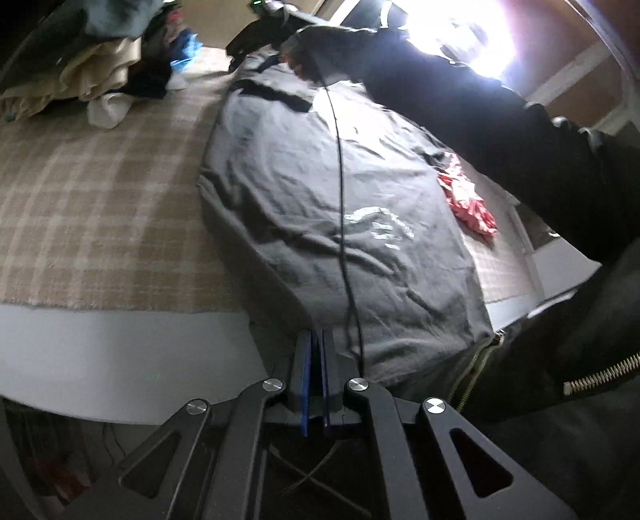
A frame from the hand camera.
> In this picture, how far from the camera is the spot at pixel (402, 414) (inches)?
2.6
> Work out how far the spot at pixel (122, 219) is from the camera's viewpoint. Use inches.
6.3
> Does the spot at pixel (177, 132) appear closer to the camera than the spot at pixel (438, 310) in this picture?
Yes.
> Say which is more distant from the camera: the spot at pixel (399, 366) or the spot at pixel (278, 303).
spot at pixel (399, 366)
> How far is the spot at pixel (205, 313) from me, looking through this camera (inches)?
6.8
